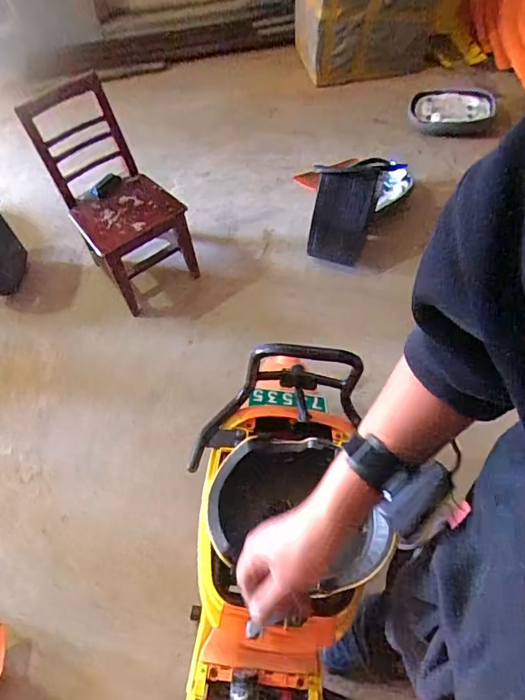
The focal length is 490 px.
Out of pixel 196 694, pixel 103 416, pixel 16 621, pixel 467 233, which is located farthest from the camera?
pixel 103 416

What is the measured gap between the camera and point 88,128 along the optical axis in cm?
157.7

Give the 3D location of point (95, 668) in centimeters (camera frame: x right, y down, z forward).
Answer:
(-39.9, 75.9, 116.4)

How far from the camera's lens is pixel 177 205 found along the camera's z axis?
1.741 meters

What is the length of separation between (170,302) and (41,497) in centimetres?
81.4

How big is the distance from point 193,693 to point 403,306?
141.1 cm

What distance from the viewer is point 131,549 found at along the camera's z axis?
132.9 cm

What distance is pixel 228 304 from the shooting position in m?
1.776

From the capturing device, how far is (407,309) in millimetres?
1858

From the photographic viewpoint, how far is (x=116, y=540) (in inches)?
52.76

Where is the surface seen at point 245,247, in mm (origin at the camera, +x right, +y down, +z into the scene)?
(-68, -399, 1899)

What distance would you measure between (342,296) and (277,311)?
0.871 feet

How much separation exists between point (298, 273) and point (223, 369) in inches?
19.86

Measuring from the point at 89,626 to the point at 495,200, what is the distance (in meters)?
1.348

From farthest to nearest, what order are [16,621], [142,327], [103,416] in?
[142,327] > [103,416] > [16,621]

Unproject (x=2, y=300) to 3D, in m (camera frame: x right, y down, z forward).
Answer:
(-0.981, -0.188, 1.839)

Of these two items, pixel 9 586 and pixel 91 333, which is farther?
pixel 91 333

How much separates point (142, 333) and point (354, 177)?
3.072 feet

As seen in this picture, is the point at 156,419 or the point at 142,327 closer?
the point at 156,419

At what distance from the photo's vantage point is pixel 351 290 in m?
1.885

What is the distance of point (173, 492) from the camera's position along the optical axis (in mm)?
1383

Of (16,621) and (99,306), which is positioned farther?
(99,306)

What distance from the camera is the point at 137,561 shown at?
1317mm
